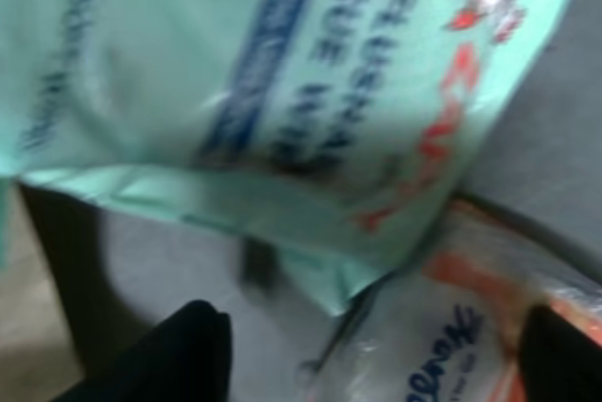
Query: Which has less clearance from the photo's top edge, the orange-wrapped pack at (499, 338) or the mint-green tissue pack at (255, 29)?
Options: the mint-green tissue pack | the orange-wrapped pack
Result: the mint-green tissue pack
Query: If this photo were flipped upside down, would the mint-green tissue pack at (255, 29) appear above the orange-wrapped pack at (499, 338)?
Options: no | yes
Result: no
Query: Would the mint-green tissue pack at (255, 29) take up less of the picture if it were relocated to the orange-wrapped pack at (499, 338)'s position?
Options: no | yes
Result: yes
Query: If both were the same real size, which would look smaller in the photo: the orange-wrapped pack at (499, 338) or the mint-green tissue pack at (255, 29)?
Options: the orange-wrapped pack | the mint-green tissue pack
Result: the orange-wrapped pack
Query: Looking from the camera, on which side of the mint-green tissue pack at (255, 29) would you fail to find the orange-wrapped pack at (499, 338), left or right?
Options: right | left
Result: left
